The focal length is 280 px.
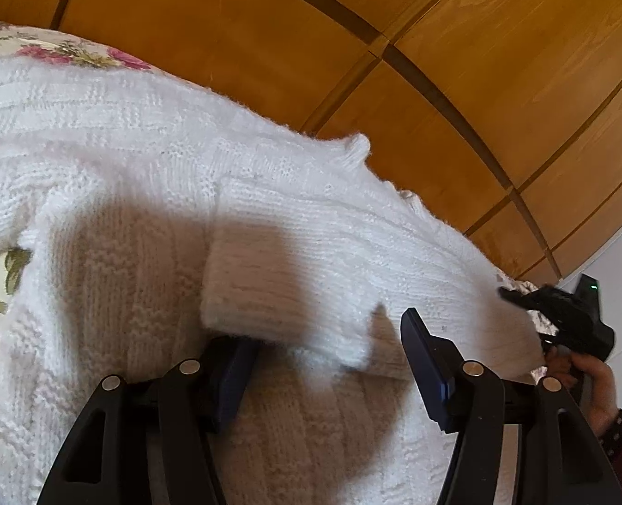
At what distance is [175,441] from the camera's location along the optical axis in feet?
0.159

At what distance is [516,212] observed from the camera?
1.575 feet

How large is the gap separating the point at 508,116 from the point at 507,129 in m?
0.024

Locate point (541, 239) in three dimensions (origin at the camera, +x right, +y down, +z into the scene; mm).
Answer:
(604, -29, 567)

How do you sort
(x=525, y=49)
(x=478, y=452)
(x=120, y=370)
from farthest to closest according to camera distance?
(x=525, y=49)
(x=120, y=370)
(x=478, y=452)

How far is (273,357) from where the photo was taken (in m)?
0.098

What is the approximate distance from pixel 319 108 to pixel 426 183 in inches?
8.32

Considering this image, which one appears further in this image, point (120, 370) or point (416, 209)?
point (416, 209)

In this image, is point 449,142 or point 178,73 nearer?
point 178,73

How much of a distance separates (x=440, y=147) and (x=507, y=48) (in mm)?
186

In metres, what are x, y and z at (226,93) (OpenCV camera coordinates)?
(-0.101, -0.181, 0.282)

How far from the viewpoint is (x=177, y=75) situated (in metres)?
0.254

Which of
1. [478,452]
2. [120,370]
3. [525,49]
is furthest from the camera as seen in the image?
[525,49]

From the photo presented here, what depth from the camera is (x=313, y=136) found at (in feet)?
1.104

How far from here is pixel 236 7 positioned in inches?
8.07

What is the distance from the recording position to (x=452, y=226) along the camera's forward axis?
491 millimetres

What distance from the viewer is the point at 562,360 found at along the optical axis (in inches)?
8.64

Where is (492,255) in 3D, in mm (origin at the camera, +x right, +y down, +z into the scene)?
(440, 12, 591)

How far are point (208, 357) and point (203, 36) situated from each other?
31.3 cm

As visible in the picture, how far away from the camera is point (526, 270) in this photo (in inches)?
26.96

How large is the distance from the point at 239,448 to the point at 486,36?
434 millimetres

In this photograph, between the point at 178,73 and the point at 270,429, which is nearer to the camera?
the point at 270,429

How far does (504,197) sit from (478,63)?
0.285 metres
